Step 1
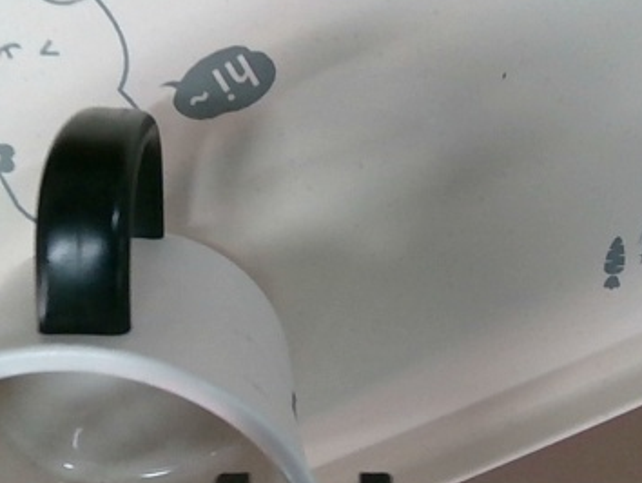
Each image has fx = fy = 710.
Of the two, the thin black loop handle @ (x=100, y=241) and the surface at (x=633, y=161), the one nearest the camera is the thin black loop handle @ (x=100, y=241).
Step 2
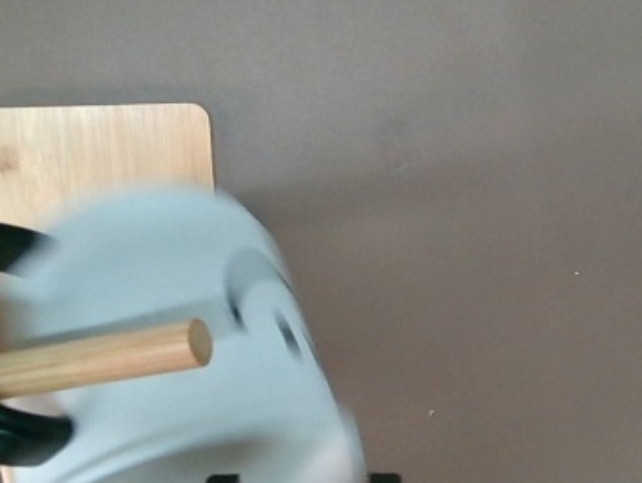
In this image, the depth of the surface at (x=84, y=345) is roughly 0.150m.
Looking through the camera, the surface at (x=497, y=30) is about 0.472m away.
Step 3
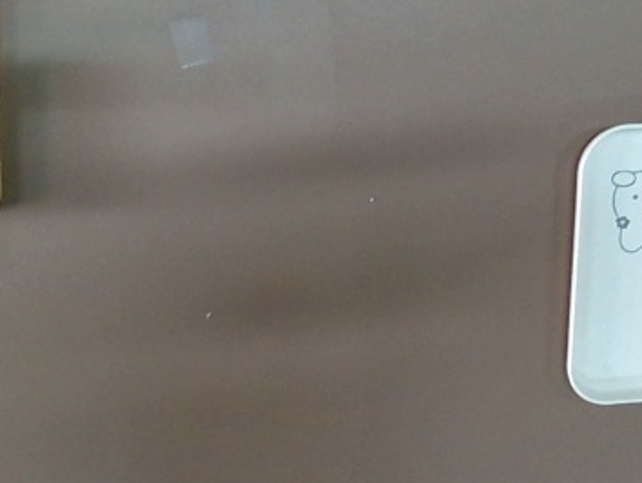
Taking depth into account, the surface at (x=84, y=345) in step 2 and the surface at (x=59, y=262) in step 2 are 0.036m apart.
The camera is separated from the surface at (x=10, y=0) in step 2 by 0.434m.
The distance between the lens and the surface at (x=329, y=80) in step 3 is 0.478m.
